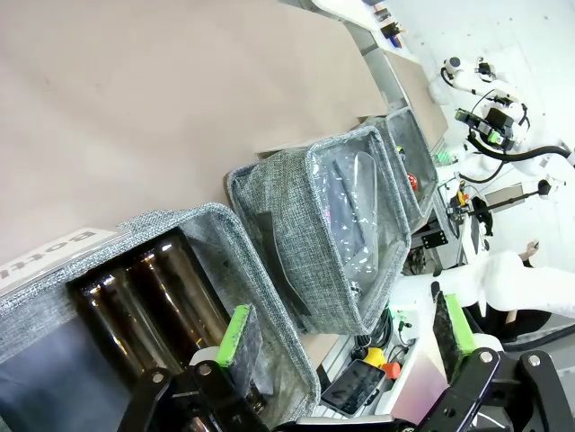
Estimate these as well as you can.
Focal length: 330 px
real distance pixel 373,173 to pixel 353,322	0.292 metres.
camera proximity pixel 228,226 vs pixel 373,173	Pixel 228,226.
pixel 216,212-pixel 353,322 closer to camera	Pixel 216,212.
pixel 314,334 farther than pixel 109,201 by	0.166 metres.
pixel 386,202 z distance from camera	0.558 metres.
true distance pixel 386,202 to pixel 109,201	0.448 metres.
point-to-point distance pixel 314,334–pixel 228,226	0.232 metres.
